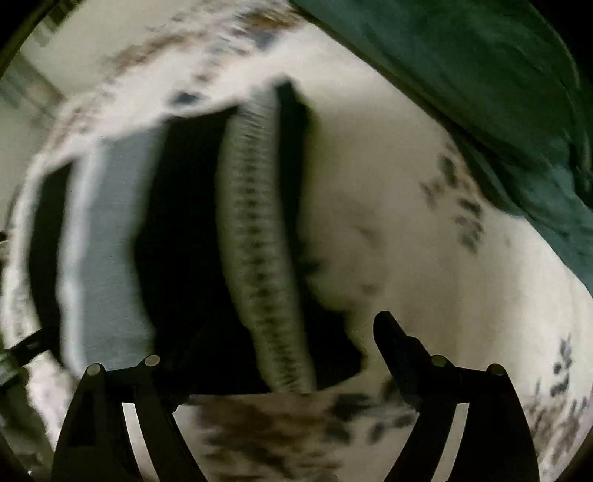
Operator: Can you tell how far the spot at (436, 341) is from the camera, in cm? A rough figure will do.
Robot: About 12 centimetres
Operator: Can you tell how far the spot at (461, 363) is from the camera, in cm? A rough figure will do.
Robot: About 12 centimetres
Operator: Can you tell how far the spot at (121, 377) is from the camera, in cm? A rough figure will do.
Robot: About 6 centimetres
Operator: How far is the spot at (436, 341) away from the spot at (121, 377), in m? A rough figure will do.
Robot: About 0.17 metres
